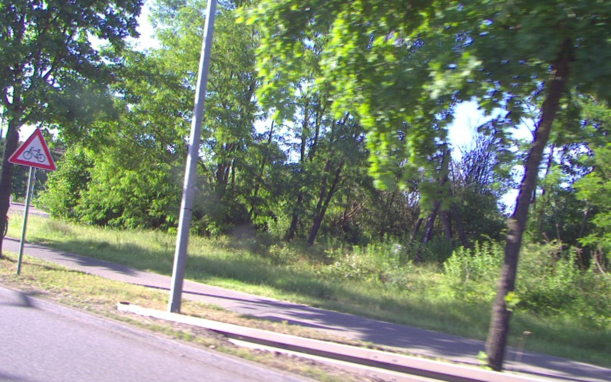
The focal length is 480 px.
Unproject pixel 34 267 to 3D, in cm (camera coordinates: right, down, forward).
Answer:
(-607, 166, 1064)

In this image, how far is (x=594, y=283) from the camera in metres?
13.1

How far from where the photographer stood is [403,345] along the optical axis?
731 centimetres

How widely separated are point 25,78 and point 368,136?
7.93 metres

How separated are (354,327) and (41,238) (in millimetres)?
15434

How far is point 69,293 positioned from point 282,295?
4.70 meters

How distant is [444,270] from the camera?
1627 centimetres

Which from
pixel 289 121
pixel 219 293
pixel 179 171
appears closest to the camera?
pixel 289 121

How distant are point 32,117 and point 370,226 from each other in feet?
81.0

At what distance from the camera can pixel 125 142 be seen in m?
20.6

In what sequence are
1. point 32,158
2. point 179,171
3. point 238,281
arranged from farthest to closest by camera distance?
point 179,171
point 238,281
point 32,158

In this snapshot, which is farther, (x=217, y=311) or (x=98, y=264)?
(x=98, y=264)

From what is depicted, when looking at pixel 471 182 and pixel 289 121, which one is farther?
pixel 471 182

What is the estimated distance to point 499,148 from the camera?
701 cm

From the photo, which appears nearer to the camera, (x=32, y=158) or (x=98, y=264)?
(x=32, y=158)

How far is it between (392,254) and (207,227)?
9157 mm

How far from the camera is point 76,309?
714 cm

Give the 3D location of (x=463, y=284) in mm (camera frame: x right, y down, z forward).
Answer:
(4034, 2306, 12241)

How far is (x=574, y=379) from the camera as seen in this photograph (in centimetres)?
635

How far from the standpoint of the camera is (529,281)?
11.7m

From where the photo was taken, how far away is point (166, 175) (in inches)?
904

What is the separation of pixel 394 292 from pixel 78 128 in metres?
9.00

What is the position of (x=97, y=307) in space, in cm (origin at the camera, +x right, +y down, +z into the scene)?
(-328, 177, 742)
